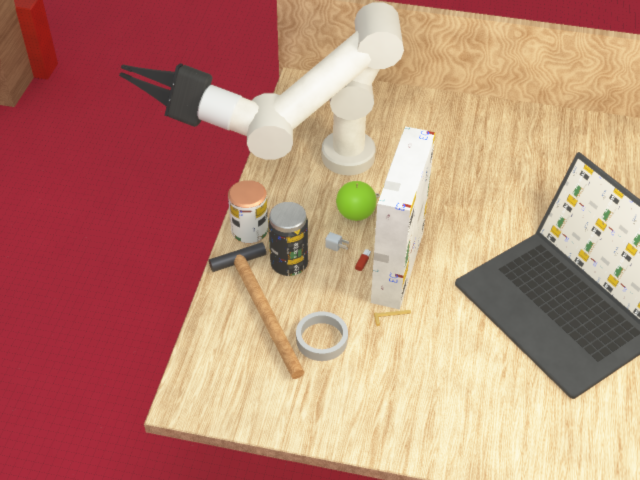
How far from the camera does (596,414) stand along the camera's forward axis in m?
1.696

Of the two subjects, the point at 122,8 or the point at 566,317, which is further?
the point at 122,8

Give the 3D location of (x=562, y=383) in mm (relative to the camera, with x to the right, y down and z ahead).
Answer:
(424, 251, 1724)

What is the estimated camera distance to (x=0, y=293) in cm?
270.1

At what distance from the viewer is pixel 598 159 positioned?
212.2 cm

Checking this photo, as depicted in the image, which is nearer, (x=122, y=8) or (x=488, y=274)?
(x=488, y=274)

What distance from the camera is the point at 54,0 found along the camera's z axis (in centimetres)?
362.3

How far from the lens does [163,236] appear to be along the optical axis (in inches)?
111.96

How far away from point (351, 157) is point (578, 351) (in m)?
0.624

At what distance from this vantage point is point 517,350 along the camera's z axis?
5.858 feet

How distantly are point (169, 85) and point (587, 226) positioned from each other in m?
0.841

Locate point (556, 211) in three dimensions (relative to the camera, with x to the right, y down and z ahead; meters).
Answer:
(0.458, -0.055, 1.911)

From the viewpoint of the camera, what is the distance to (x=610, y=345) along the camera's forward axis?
1.778m

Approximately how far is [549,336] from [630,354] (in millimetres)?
144

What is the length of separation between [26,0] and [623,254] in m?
2.144

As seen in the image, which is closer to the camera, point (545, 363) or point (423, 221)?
point (545, 363)

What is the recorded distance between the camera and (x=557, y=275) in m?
1.887
